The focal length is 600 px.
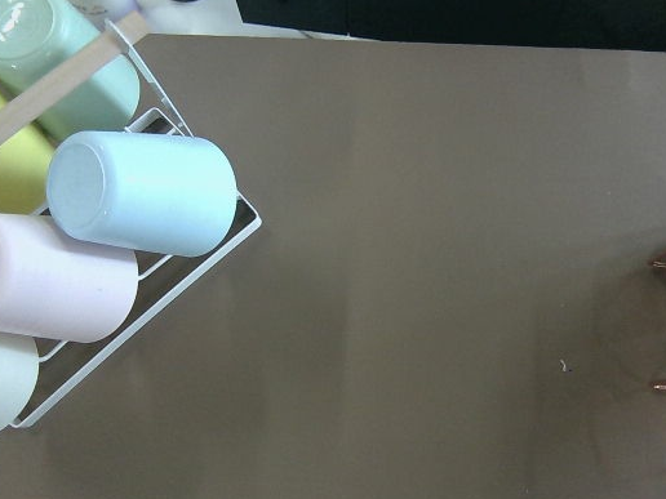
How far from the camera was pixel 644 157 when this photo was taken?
18.13 inches

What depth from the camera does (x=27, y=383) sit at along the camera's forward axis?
355 mm

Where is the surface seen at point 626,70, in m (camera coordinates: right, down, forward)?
(0.239, -0.146, 0.483)

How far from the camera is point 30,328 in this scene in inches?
12.84

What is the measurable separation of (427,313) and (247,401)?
0.145m

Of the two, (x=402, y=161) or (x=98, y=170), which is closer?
(x=98, y=170)

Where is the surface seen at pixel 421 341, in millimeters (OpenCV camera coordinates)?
(64, 67, 433)

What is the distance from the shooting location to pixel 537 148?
46.9cm

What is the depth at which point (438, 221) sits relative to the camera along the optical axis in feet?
1.503

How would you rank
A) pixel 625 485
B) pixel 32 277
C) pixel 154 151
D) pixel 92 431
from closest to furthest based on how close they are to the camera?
pixel 32 277 < pixel 154 151 < pixel 625 485 < pixel 92 431

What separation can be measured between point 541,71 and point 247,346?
0.322 metres

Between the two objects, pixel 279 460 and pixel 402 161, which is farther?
pixel 402 161

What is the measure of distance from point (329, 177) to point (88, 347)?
222 millimetres

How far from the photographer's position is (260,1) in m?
0.563

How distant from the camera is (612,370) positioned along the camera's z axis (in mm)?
417

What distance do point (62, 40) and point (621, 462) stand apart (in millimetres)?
438

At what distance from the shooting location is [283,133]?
488 mm

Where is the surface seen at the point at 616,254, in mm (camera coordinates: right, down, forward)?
(211, 4, 441)

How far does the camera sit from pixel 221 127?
1.619ft

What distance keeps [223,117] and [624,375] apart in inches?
14.29

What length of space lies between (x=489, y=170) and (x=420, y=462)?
22.5cm

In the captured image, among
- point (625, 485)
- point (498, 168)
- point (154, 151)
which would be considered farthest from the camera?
point (498, 168)

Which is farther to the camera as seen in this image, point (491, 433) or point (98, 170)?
point (491, 433)
